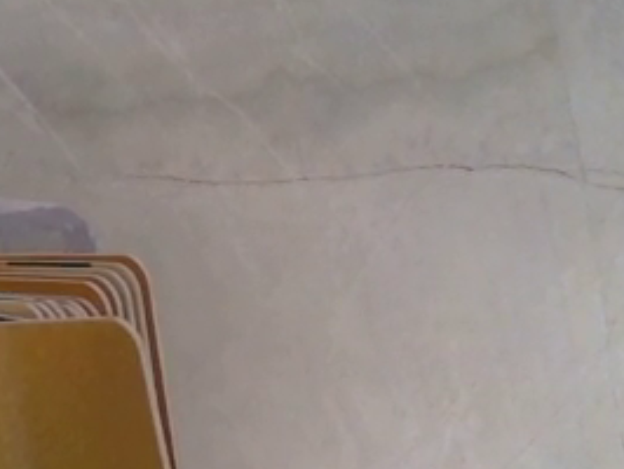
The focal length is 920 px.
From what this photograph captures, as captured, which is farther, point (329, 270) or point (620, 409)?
point (620, 409)

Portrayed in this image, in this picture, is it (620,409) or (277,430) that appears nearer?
(277,430)

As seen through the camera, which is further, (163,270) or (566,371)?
(566,371)

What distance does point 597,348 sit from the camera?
0.618 ft

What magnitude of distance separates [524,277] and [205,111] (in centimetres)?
6.8

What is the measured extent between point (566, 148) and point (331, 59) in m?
0.048

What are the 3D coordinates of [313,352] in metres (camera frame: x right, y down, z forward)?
(0.000, 0.022, 0.170)

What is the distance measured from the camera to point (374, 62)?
16.7 centimetres

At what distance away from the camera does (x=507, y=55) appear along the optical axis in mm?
175

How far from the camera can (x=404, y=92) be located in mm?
170

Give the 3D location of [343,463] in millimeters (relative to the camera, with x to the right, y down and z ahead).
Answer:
(6, 44, 175)

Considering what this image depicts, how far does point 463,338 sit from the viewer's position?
17.9cm

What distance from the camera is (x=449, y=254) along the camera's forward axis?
176 millimetres

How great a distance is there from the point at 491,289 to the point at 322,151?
4.2cm

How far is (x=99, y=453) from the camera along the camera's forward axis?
0.079 metres

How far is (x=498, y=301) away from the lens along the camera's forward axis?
0.180 metres

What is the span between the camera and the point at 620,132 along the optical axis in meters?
0.184

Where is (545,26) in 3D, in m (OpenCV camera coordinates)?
(0.040, -0.036, 0.176)

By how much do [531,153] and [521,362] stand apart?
39mm

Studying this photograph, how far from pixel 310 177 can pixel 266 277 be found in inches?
0.76

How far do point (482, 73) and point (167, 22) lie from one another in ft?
0.186
